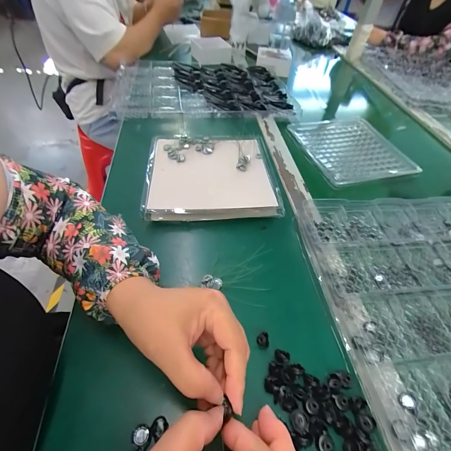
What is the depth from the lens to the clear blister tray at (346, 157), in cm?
56.9
